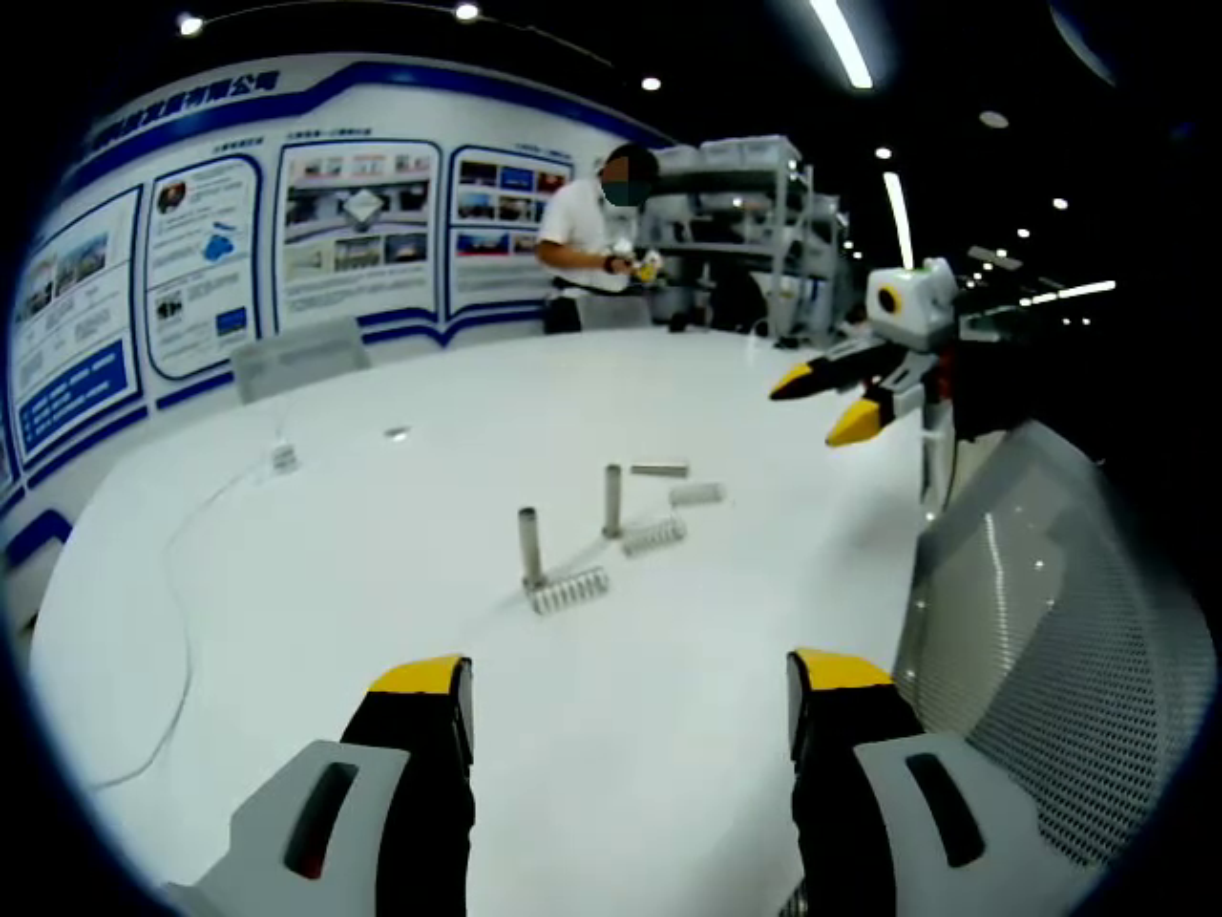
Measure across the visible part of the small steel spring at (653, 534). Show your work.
Real size: about 5.2 cm
Opposite edges: (623, 544), (684, 526)
Size in pixels = sqrt((684 - 623)^2 + (544 - 526)^2) = 64 px
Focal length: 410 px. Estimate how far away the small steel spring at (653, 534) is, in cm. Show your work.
Distance = focal length * real size / size in pixels = 410 * 5.2 / 64 = 33.3 cm
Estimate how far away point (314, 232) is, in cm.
131.2
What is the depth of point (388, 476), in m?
0.387
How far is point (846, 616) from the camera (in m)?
0.237
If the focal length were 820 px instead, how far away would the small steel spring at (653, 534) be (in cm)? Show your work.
Distance = focal length * real size / size in pixels = 820 * 5.2 / 64 = 66.6 cm
